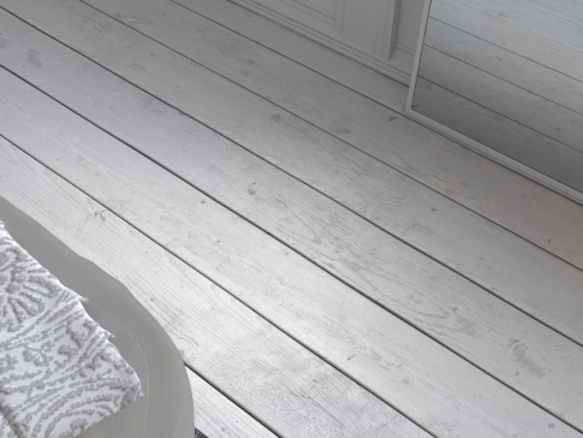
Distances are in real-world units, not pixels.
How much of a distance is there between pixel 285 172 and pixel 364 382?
595 millimetres

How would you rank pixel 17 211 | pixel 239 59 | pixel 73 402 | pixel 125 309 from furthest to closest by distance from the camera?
1. pixel 239 59
2. pixel 17 211
3. pixel 125 309
4. pixel 73 402

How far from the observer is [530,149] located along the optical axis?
2.24 m

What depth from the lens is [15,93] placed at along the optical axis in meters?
2.43

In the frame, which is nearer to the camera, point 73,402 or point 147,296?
point 73,402

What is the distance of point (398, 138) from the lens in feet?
7.69

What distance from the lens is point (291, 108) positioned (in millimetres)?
2419

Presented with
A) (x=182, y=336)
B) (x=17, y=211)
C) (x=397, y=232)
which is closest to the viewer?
(x=17, y=211)

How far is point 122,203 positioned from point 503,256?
751 millimetres

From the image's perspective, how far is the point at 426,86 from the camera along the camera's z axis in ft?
7.73

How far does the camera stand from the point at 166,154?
7.42 feet

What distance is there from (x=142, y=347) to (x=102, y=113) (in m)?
1.33

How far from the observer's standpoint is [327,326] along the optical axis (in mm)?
1887

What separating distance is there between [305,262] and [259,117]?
0.49 meters

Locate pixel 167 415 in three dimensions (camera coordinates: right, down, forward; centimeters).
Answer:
(-13, 21, 115)

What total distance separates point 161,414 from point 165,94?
1.40 meters

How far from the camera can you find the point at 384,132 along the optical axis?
236 cm

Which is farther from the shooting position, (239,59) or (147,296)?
(239,59)

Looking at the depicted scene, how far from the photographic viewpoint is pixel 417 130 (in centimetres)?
237

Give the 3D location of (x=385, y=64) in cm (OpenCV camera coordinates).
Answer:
(22, -37, 255)

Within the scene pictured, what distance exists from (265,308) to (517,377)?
1.47 ft

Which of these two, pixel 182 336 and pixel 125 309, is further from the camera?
pixel 182 336

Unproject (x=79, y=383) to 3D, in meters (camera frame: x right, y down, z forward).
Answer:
(-0.21, 0.16, 1.03)
